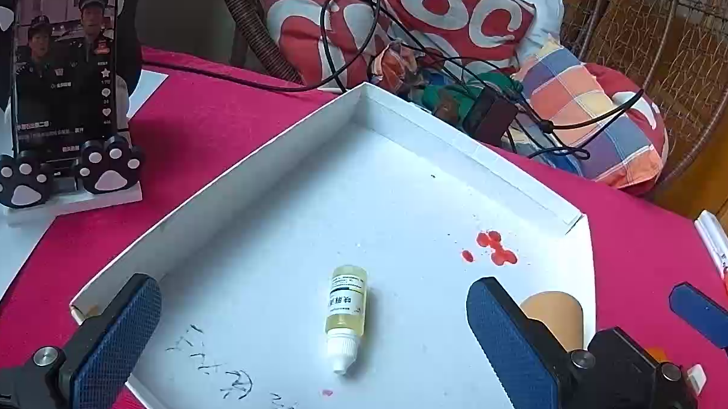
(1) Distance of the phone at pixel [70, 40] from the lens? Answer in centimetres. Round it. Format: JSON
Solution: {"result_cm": 18}
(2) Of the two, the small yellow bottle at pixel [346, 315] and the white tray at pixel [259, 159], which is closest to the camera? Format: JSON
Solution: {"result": "small yellow bottle"}
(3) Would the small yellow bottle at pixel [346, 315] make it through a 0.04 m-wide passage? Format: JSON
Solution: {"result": true}
